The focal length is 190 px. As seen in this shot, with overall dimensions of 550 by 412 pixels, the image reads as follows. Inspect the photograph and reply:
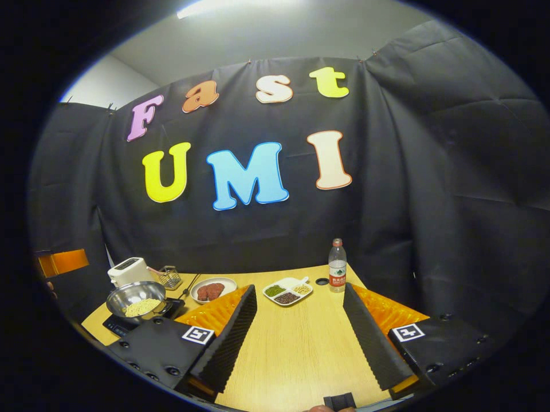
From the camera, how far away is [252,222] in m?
0.831

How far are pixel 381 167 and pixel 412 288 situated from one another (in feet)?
2.329

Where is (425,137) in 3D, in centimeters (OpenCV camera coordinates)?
(61.1, -33.6, 52.2)

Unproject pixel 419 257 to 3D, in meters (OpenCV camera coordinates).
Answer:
(0.595, 0.247, 0.564)

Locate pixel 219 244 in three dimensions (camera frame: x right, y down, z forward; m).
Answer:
(-0.270, 0.204, 0.844)

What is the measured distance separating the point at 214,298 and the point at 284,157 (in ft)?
2.389

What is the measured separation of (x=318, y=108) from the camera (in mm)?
781

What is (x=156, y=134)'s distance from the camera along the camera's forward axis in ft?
2.643

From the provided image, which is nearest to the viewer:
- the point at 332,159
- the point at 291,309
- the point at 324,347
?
the point at 324,347

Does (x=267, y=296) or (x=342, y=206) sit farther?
(x=342, y=206)

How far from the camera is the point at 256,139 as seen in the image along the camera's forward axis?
80.3 cm

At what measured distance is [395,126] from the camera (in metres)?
0.666

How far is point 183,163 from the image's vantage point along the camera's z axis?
814 millimetres

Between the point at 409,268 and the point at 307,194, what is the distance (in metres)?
0.669

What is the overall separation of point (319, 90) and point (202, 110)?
0.623 metres

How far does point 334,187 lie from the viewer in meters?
0.805

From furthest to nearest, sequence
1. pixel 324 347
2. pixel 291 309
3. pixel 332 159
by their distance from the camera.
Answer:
1. pixel 332 159
2. pixel 291 309
3. pixel 324 347

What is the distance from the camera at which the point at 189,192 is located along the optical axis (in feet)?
2.719

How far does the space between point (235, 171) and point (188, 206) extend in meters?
0.304

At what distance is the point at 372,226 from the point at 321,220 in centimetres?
25.5

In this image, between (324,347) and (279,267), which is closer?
(324,347)

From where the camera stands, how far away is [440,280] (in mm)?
447
